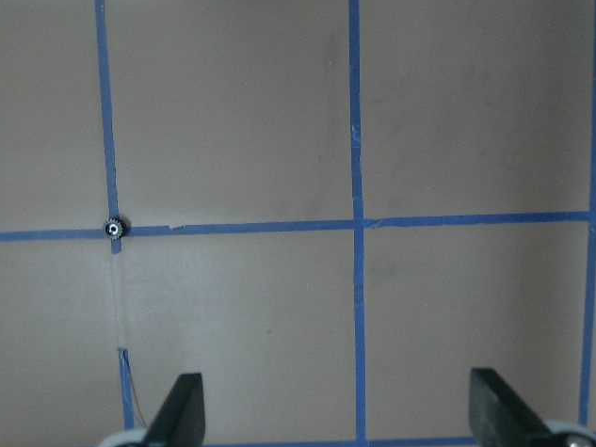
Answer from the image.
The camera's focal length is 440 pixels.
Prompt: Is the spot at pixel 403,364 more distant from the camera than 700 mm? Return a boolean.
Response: false

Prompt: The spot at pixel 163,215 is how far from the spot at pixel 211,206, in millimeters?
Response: 50

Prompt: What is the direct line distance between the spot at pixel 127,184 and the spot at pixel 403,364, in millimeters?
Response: 339

